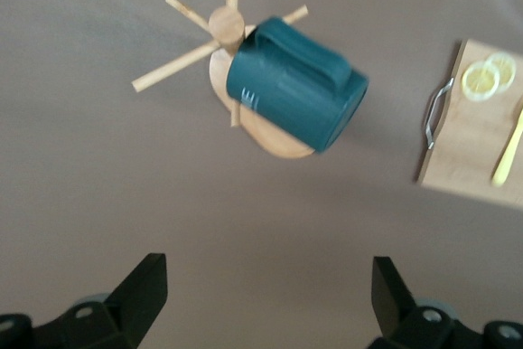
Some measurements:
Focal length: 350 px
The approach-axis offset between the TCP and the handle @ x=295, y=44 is 10.2 cm.
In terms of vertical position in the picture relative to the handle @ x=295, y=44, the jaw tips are further down.
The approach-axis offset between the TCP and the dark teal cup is 11.2 cm.
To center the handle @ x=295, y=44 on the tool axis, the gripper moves 1.3 cm right and 12.6 cm up.
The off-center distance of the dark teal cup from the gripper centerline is 0.9 cm right.
